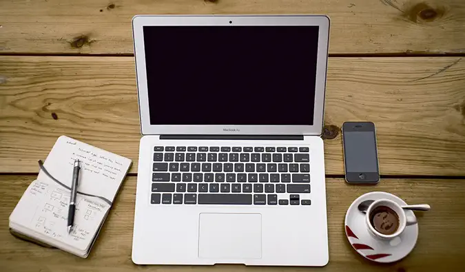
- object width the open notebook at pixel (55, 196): 14 centimeters
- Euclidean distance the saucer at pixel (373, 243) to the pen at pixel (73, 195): 51 centimeters
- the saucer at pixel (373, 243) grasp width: 12 centimeters
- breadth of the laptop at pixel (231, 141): 31 centimeters
